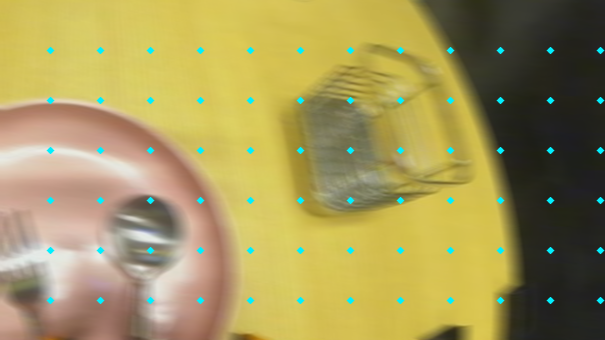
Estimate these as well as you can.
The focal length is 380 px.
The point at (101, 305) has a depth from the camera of 17.2 cm.
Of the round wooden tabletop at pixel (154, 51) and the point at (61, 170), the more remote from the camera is the round wooden tabletop at pixel (154, 51).
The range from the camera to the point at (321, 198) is 26.3 cm.
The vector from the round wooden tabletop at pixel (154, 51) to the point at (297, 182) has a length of 15.4 cm.
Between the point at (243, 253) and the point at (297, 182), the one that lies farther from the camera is the point at (297, 182).
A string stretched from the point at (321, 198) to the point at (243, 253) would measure 6.8 cm.
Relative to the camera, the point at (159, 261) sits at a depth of 18.9 cm.
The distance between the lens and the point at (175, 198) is 21.4 cm.
